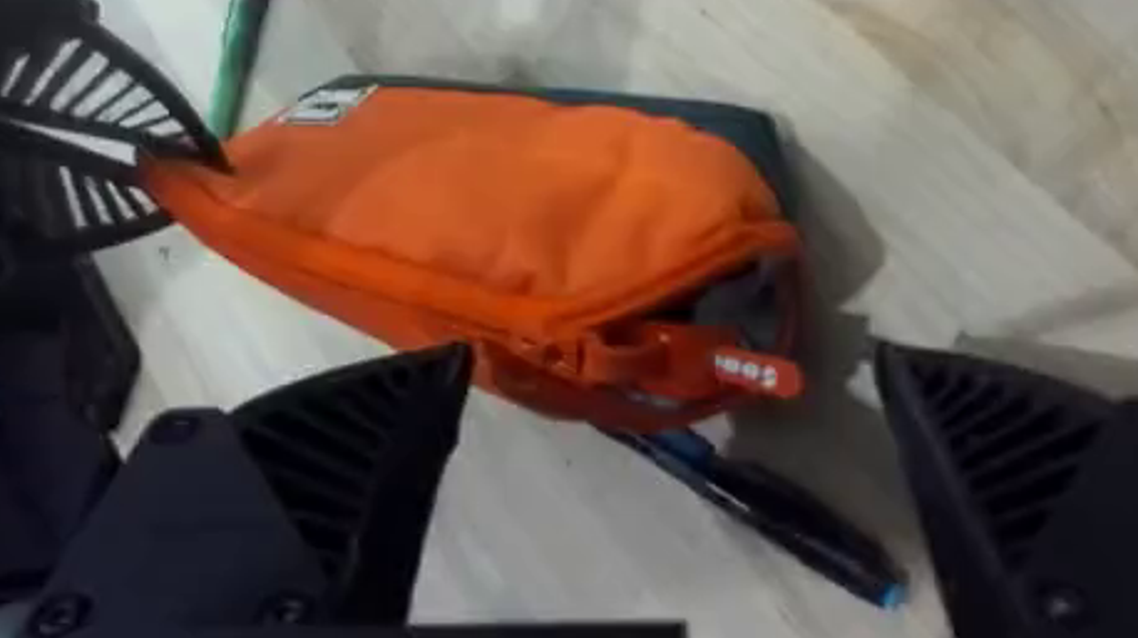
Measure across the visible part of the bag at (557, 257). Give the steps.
Real span ≈ 17.6 cm
Edges: (190, 228), (797, 276)
Span in pixels = √((797 − 190)² + (276 − 228)²) = 609 px
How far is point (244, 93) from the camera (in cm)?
43.2
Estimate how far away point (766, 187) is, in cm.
23.0
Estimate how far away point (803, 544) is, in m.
0.253
